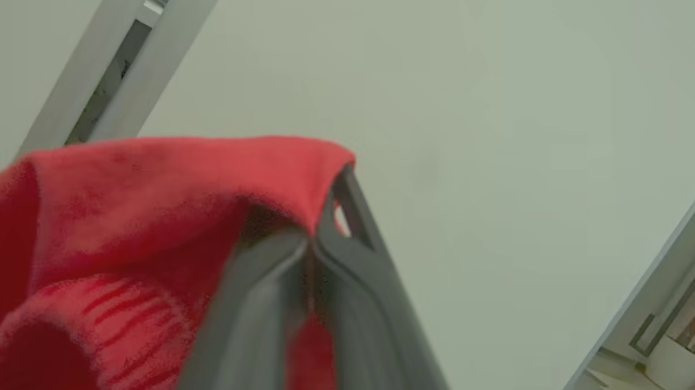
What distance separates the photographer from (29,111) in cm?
48.5

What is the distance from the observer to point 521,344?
1.049 metres

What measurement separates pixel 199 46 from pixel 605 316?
3.111ft

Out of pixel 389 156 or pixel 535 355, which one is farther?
pixel 535 355

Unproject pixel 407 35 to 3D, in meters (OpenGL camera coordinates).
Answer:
(0.069, 0.182, -0.639)

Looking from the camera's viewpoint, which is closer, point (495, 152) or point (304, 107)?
point (304, 107)

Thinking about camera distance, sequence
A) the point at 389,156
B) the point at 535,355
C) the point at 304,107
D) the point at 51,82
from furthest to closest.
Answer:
1. the point at 535,355
2. the point at 389,156
3. the point at 304,107
4. the point at 51,82

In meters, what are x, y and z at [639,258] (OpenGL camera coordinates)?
(0.533, -0.112, -1.117)

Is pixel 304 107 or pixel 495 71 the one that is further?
pixel 495 71

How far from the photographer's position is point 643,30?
0.844m

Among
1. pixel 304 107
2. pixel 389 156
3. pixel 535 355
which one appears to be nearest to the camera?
pixel 304 107

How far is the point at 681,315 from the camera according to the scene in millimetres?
4491

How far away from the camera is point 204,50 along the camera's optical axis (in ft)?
1.749

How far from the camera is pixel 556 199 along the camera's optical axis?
2.999ft

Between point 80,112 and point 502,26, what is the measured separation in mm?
502

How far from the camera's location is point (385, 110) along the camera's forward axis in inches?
26.53

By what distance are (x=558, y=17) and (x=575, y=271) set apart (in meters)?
0.469

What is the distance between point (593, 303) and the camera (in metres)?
1.107

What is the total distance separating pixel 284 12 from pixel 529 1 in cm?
33.4

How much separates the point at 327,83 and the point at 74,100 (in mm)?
262

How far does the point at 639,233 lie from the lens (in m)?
1.083

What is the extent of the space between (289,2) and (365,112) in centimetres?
16.7

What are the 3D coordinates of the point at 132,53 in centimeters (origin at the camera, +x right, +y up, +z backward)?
(-20.3, 13.2, -50.9)
